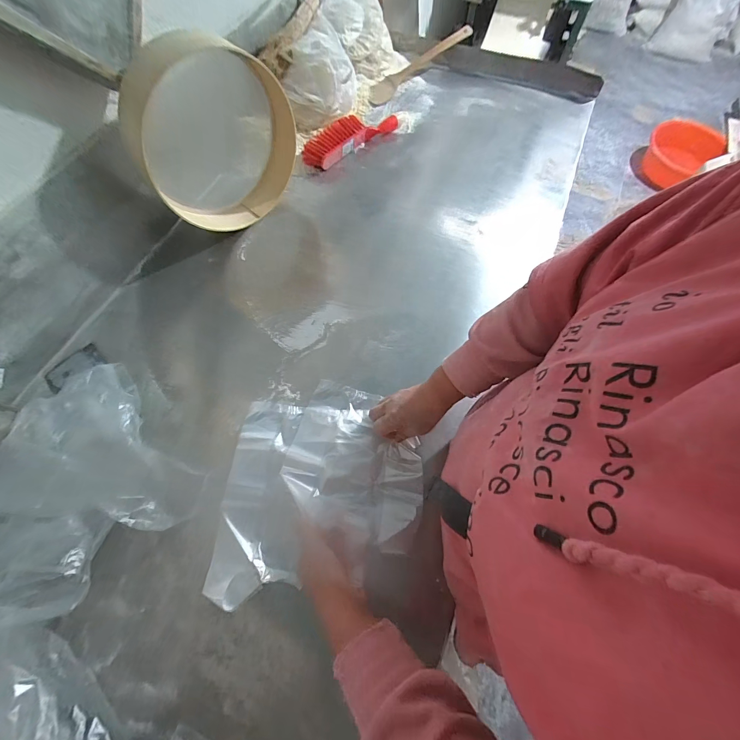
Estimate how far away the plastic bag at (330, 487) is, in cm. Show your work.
Opposite edges: (378, 397), (210, 600)
Real size across the line of sight ≈ 40.1 cm
Size in the image = √((378 - 210)² + (600 - 397)²) = 264 px
Focal length ≈ 330 px
Depth = focal length · real size / size in the image = 330 · 40.1 / 264 = 50.1 cm
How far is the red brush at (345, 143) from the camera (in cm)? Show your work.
Opposite edges: (306, 165), (394, 115)
Real size across the line of sight ≈ 25.9 cm
Size in the image = √((394 - 306)² + (165 - 115)²) = 101 px
Depth = focal length · real size / size in the image = 330 · 25.9 / 101 = 84.6 cm
